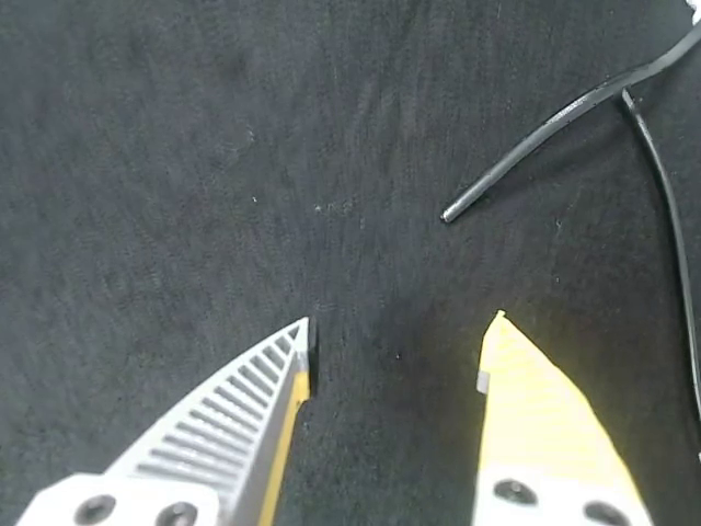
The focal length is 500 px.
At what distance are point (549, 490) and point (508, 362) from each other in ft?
0.14

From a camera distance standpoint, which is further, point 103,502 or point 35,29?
point 35,29

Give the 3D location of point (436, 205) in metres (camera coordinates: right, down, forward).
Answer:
(0.036, -0.019, 0.181)

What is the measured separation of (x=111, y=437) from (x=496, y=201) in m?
0.16

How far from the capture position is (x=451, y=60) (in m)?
0.19

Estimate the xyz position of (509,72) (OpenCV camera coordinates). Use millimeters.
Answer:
(64, -69, 188)

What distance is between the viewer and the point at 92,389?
0.558 ft

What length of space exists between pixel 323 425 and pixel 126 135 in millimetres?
125

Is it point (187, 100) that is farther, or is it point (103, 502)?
point (187, 100)

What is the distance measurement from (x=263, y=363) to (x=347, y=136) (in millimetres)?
102

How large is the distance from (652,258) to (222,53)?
0.17 m

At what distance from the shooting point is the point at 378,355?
0.570 feet

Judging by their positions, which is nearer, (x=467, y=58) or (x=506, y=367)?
(x=506, y=367)

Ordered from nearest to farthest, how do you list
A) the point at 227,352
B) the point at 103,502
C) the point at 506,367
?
the point at 103,502 → the point at 506,367 → the point at 227,352

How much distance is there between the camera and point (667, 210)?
0.18 m

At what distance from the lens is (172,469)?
0.261ft

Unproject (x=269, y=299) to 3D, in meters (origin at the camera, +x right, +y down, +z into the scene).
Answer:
(-0.024, 0.015, 0.175)

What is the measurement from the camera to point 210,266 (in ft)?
0.58

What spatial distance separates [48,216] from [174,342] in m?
0.06

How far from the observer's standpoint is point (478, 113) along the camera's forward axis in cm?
18.6

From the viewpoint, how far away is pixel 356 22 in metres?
0.19

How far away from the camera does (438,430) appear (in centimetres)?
17.2

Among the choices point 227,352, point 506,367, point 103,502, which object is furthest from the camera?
point 227,352
